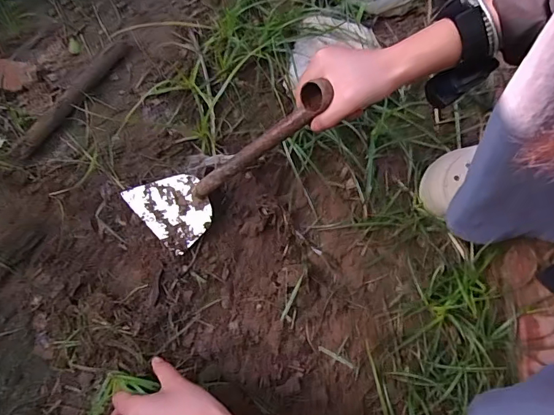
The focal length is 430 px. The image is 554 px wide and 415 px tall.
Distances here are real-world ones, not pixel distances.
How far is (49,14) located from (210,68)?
255 mm

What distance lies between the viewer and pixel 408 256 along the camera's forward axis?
0.55m

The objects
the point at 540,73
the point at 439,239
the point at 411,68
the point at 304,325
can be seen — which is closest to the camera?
the point at 540,73

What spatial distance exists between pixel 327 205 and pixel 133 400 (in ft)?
1.06

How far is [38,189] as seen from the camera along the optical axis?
552 mm

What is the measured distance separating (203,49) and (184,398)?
1.526 feet

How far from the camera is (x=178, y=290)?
504mm

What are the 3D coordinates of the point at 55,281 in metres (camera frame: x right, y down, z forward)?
(-0.268, 0.090, 0.515)

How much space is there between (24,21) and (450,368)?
739 millimetres

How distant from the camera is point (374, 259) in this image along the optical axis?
1.784 feet

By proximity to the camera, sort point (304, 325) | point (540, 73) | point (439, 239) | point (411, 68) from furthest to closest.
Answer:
point (439, 239) → point (304, 325) → point (411, 68) → point (540, 73)

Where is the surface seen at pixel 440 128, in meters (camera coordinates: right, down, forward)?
(0.229, -0.111, 0.608)

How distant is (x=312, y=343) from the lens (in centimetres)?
50.9

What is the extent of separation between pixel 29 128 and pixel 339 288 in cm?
46.3

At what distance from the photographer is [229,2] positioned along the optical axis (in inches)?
26.34

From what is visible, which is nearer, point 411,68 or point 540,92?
point 540,92

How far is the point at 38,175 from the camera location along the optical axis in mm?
557

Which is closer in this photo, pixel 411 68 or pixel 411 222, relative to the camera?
pixel 411 68

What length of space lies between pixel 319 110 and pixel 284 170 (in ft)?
0.60

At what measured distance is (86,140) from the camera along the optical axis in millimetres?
582

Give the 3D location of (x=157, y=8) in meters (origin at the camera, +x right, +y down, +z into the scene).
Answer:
(-0.183, -0.305, 0.662)

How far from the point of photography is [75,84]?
1.942 ft
